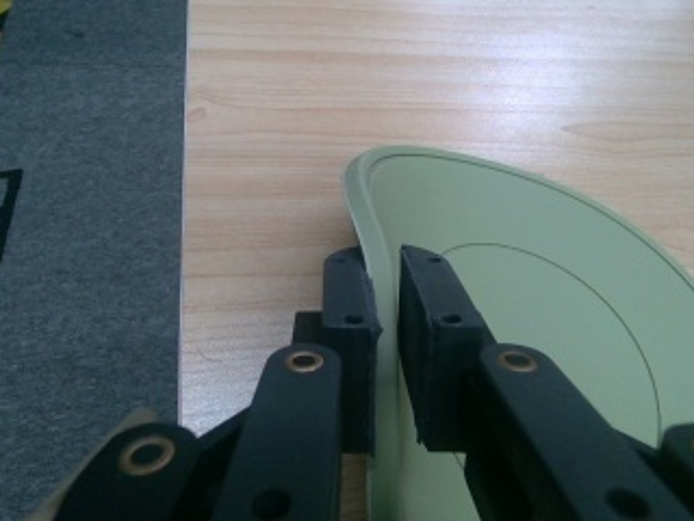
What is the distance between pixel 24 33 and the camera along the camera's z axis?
105.2 cm

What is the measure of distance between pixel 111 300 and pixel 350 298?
2.636 ft

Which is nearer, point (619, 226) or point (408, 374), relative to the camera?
point (408, 374)

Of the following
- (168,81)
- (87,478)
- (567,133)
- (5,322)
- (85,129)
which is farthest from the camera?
(168,81)

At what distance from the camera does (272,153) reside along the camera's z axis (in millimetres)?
180

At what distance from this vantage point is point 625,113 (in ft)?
0.730

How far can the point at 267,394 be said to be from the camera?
0.064 meters

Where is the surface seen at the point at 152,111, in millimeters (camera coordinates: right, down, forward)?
(-416, -319, 995)

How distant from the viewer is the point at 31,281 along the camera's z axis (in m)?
0.777

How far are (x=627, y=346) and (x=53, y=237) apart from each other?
91.0 centimetres

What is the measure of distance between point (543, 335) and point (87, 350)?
0.766 m

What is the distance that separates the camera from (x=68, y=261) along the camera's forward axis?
2.632ft

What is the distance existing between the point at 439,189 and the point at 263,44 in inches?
4.25

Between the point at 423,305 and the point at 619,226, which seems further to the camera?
the point at 619,226

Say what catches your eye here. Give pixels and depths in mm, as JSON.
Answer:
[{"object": "green plate", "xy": [569, 315], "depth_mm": 159}]

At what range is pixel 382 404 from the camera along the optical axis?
0.085 metres

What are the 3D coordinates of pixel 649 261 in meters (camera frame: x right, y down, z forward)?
(0.109, 0.000, 0.172)

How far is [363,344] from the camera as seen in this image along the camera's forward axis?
3.08 inches
